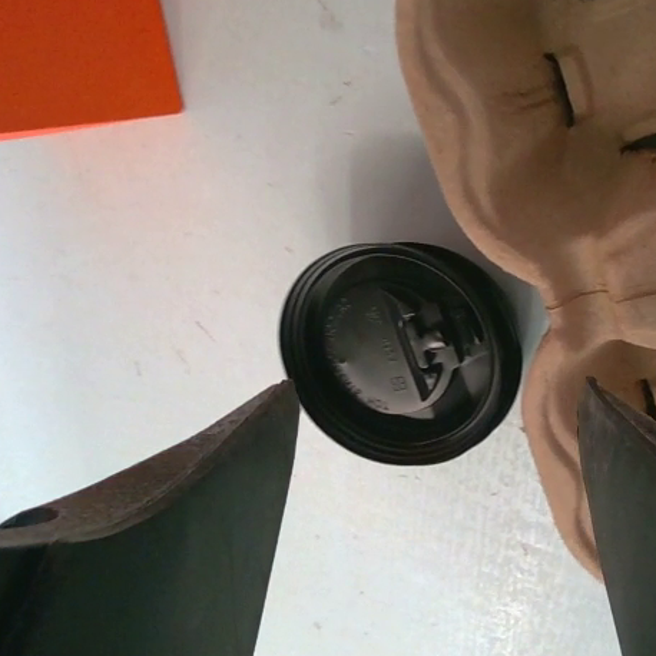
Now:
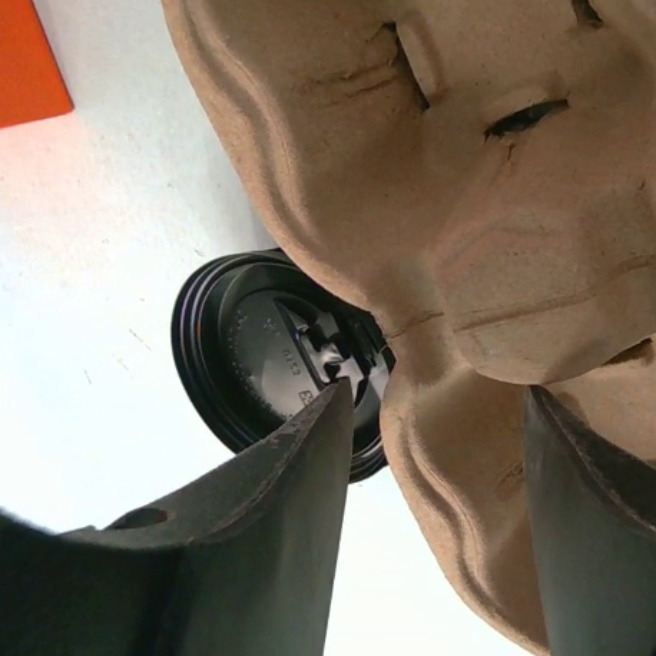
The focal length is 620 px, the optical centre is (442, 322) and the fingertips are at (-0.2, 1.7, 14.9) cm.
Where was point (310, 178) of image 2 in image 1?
[495, 170]
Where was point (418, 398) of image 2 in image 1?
[565, 363]
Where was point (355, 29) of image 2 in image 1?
[526, 56]
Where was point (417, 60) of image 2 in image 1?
[574, 86]
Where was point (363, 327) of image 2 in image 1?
[471, 316]
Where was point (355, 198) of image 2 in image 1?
[523, 191]
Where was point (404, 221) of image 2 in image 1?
[557, 215]
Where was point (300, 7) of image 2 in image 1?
[491, 33]
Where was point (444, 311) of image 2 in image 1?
[601, 288]
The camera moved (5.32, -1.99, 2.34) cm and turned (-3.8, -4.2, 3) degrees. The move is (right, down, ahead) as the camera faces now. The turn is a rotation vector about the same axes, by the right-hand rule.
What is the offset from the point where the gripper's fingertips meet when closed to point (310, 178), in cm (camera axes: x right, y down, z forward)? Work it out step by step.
In image 1: (495, 170)
Lens distortion: small
Corrected for the turn = (495, 170) rotated by (3.8, 4.2, -3) degrees = (533, 120)
Disparity in x = 533 - 310 = 223 px
Pixels from centre = 533 - 442 = 91 px
Depth = (focal length * move right - pixels from centre * move ahead) / disparity = (620 * 5.32 - 91 * 2.34) / 223 = (3298.4 - 212.94) / 223 = 3085.46 / 223 = 13.8 cm
Right of the camera = (x - centre x) * depth / focal length = (310 - 442) * 13.8 / 620 = -2.9 cm
Down from the camera = (y - centre y) * depth / focal length = (178 - 322) * 13.8 / 620 = -3.2 cm
Offset = (right, down, depth) - fingertips = (-2.9, -3.2, 13.8) - (-0.2, 1.7, 14.9) = (-2.7, -4.9, -1.1) cm
Between the fingers? no
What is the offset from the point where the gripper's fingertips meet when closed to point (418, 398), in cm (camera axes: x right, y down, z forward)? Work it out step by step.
In image 1: (565, 363)
Lens distortion: small
Corrected for the turn = (565, 363) rotated by (3.8, 4.2, -3) degrees = (614, 314)
Disparity in x = 614 - 418 = 196 px
Pixels from centre = 614 - 442 = 172 px
Depth = (focal length * move right - pixels from centre * move ahead) / disparity = (620 * 5.32 - 172 * 2.34) / 196 = (3298.4 - 402.48) / 196 = 2895.92 / 196 = 14.8 cm
Right of the camera = (x - centre x) * depth / focal length = (418 - 442) * 14.8 / 620 = -0.6 cm
Down from the camera = (y - centre y) * depth / focal length = (398 - 322) * 14.8 / 620 = 1.8 cm
Offset = (right, down, depth) - fingertips = (-0.6, 1.8, 14.8) - (-0.2, 1.7, 14.9) = (-0.4, 0.1, -0.1) cm
Between the fingers? yes
